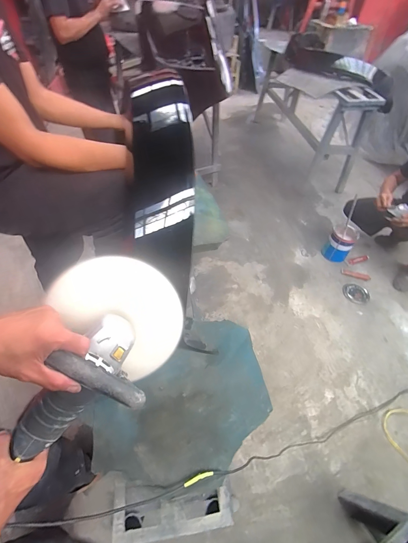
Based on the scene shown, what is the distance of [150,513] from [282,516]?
0.58 m

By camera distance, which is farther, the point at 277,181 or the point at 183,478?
the point at 277,181

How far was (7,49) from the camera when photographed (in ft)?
2.09

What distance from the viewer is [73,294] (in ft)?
1.62

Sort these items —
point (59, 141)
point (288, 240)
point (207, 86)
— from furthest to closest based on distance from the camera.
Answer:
1. point (288, 240)
2. point (207, 86)
3. point (59, 141)

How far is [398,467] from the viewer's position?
1016 mm

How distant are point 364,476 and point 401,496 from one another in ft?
0.42

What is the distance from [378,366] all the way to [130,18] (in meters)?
2.32

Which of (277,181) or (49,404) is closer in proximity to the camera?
(49,404)

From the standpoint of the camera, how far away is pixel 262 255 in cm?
181.4

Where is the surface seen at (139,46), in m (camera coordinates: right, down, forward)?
(-0.409, -1.429, 1.767)

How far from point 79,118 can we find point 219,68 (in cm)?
89.8

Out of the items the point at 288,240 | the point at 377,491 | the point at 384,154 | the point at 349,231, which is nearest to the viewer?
the point at 377,491

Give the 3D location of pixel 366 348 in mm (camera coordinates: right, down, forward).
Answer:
(780, 369, 1339)

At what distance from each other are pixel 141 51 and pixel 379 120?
1793mm

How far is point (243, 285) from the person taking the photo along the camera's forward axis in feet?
5.33

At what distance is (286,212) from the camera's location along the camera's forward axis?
200.3 centimetres

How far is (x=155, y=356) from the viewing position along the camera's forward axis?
0.55 metres

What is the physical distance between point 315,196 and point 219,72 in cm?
109.7

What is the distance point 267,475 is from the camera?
3.435ft

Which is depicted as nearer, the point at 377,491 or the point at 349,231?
the point at 377,491

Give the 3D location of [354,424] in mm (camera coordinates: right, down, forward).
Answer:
(614, 624, 1137)

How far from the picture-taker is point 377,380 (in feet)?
4.07
